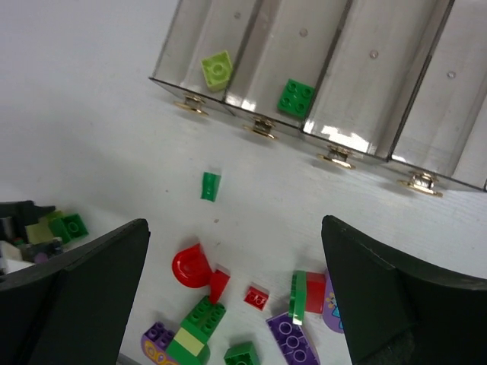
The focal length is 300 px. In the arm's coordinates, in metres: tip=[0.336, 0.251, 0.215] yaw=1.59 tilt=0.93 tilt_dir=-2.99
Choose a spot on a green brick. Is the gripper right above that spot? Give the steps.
Green brick: at (294, 102)
Where the gripper would land: (273, 209)
Offset right in the picture ≈ 0.028 m
Offset up in the picture ≈ 0.110 m
Picture right, in the arm's axes = (cos(yaw), sin(yaw)) = (cos(1.59), sin(1.59)) = (-0.019, 1.000)
Picture up, in the arm's axes = (-sin(yaw), cos(yaw)) = (-1.000, -0.019)
Move = offset right × picture right + offset up × picture up = 0.028 × (-0.019, 1.000) + 0.110 × (-1.000, -0.019) = (-0.111, 0.026) m
Goal = tip + move = (0.336, 0.251) + (-0.111, 0.026) = (0.225, 0.277) m
Length of the move = √((-0.111)² + 0.026²) = 0.114 m
Lined up (within 0.02 m)? 0.114 ≥ 0.02, so no
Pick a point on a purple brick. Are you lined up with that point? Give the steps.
Purple brick: at (294, 346)
Where the gripper would land: (273, 209)
Offset right in the picture ≈ 0.022 m
Offset up in the picture ≈ -0.144 m
Picture right, in the arm's axes = (cos(yaw), sin(yaw)) = (cos(1.59), sin(1.59)) = (-0.019, 1.000)
Picture up, in the arm's axes = (-sin(yaw), cos(yaw)) = (-1.000, -0.019)
Move = offset right × picture right + offset up × picture up = 0.022 × (-0.019, 1.000) + (-0.144) × (-1.000, -0.019) = (0.144, 0.025) m
Goal = tip + move = (0.336, 0.251) + (0.144, 0.025) = (0.480, 0.276) m
Length of the move = √(0.144² + 0.025²) = 0.146 m
Lined up (within 0.02 m)? 0.146 ≥ 0.02, so no
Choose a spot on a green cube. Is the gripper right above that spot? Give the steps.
Green cube: at (68, 227)
Where the gripper would land: (273, 209)
Offset right in the picture ≈ -0.247 m
Offset up in the picture ≈ -0.019 m
Picture right, in the arm's axes = (cos(yaw), sin(yaw)) = (cos(1.59), sin(1.59)) = (-0.019, 1.000)
Picture up, in the arm's axes = (-sin(yaw), cos(yaw)) = (-1.000, -0.019)
Move = offset right × picture right + offset up × picture up = -0.247 × (-0.019, 1.000) + (-0.019) × (-1.000, -0.019) = (0.024, -0.247) m
Goal = tip + move = (0.336, 0.251) + (0.024, -0.247) = (0.360, 0.004) m
Length of the move = √(0.024² + (-0.247)²) = 0.248 m
Lined up (within 0.02 m)? 0.248 ≥ 0.02, so no
